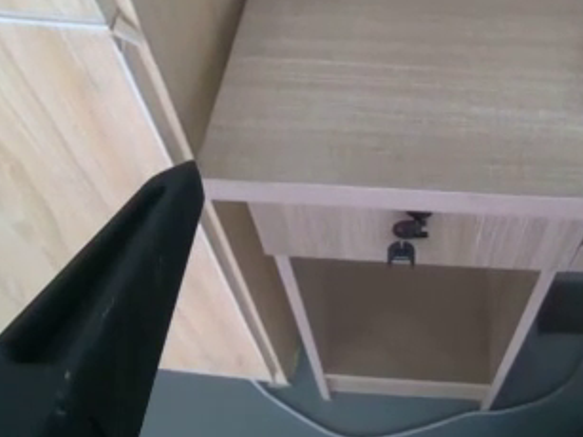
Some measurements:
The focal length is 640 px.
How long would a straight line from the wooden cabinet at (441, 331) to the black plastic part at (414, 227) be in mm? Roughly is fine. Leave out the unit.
575

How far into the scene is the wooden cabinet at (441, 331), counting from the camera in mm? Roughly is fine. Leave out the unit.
1056

